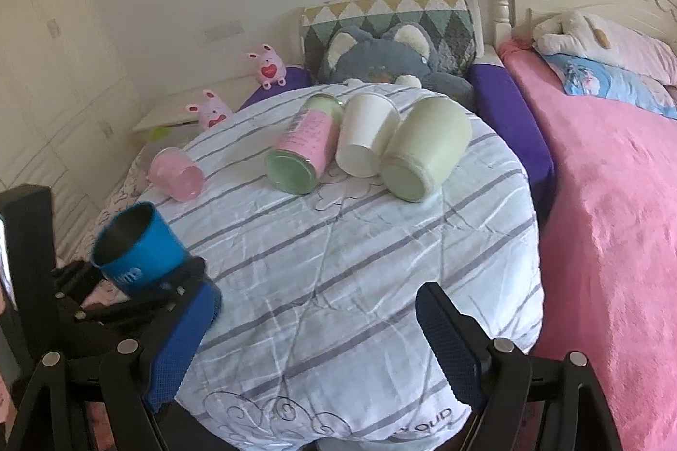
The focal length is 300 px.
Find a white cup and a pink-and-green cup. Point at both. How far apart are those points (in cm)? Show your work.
White cup: at (365, 140), depth ≈ 30.4 cm
Pink-and-green cup: at (304, 147), depth ≈ 31.3 cm
Difference across the image ≈ 6.4 cm
Depth difference = 31.3 - 30.4 = 0.9 cm
Total distance = √(difference across the image² + depth difference²) = √(6.4² + 0.9²) = 6.5 cm
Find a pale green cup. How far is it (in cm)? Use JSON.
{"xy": [425, 147], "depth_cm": 26.1}
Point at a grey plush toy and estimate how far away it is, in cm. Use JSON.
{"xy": [382, 60], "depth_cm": 85.9}
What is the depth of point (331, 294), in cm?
24.2
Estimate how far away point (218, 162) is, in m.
0.44
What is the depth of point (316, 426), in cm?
17.5
